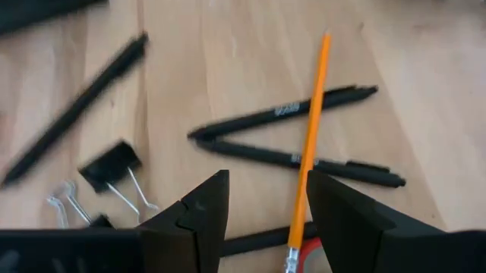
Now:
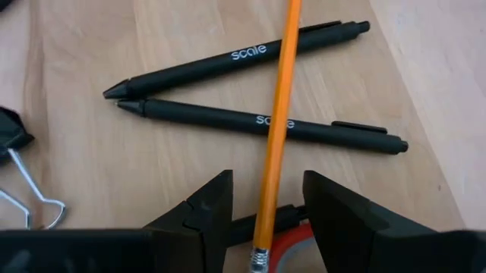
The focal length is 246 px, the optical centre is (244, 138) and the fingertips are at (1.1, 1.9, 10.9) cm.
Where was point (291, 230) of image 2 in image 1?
[310, 240]
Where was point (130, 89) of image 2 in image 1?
[205, 132]
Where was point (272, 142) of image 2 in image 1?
[303, 174]
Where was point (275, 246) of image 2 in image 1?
[302, 250]
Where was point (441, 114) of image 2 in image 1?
[435, 158]
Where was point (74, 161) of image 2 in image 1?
[166, 180]
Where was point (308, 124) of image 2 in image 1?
[329, 162]
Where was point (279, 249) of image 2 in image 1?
[304, 253]
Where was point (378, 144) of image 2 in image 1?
[382, 180]
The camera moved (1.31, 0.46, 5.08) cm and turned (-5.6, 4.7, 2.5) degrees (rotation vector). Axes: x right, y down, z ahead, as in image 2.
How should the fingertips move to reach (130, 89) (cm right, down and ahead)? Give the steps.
Same point in image 1: (205, 132)
Lens distortion: small
With the camera's turn undone = (205, 132) rotated by (5.6, -4.7, -2.5) degrees = (183, 110)
Disparity in x = 183 − 130 = 53 px
Pixels from centre = 183 − 244 = -61 px
Depth = (focal length × move right − pixels from centre × move ahead) / disparity = (246 × 1.31 − (-61) × 5.08) / 53 = (322.26 − (-309.88)) / 53 = 632.14 / 53 = 11.9 cm
Right of the camera = (x − centre x) × depth / focal length = (130 − 244) × 11.9 / 246 = -5.5 cm
Down from the camera = (y − centre y) × depth / focal length = (89 − 138) × 11.9 / 246 = -2.4 cm
Offset = (right, down, depth) − fingertips = (-5.5, -2.4, 11.9) − (1.1, 1.9, 10.9) = (-6.6, -4.3, 1.0) cm
Is that point where the fingertips would close? no
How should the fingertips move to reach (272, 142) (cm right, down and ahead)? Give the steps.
Same point in image 1: (303, 174)
Lens distortion: small, but there's too little parallax to triangulate reliably
Depth ≈ 10.9 cm
Right of the camera = (x − centre x) × depth / focal length = (272 − 244) × 10.9 / 246 = 1.2 cm
Down from the camera = (y − centre y) × depth / focal length = (142 − 138) × 10.9 / 246 = 0.2 cm
Offset = (right, down, depth) − fingertips = (1.2, 0.2, 10.9) − (1.1, 1.9, 10.9) = (0.1, -1.7, 0.0) cm
Is that point where the fingertips would close? maybe
